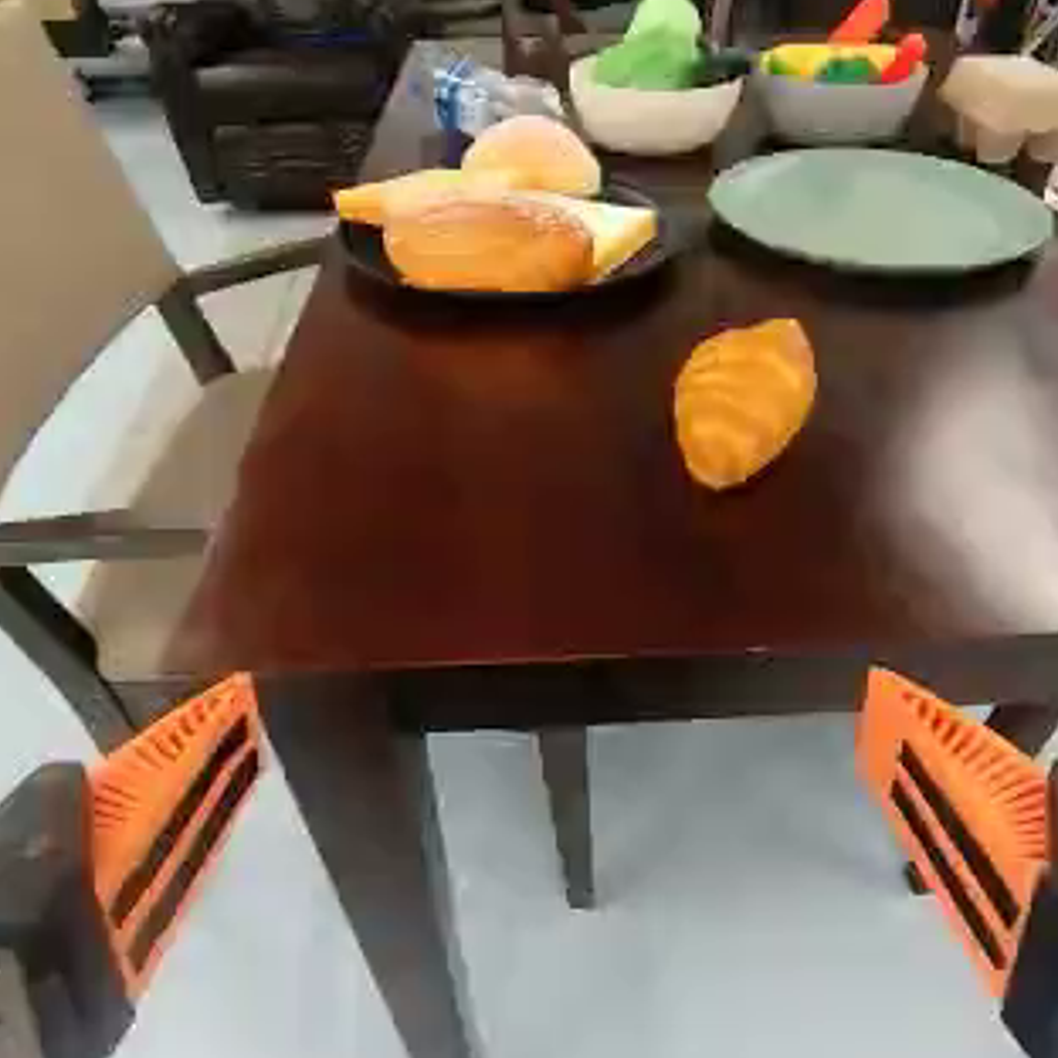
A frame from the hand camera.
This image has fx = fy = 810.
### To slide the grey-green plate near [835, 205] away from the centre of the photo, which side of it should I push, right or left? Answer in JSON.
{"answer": "left"}

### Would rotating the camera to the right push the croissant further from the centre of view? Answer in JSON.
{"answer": "no"}

